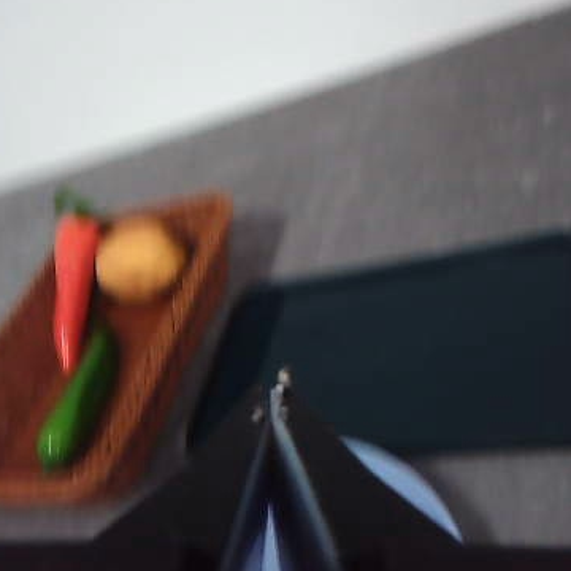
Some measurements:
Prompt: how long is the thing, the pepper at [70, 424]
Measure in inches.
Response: About 4.5 in, I think.

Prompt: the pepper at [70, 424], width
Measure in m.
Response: Just about 0.031 m.

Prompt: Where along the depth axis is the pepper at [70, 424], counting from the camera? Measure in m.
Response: I'd estimate 0.503 m.

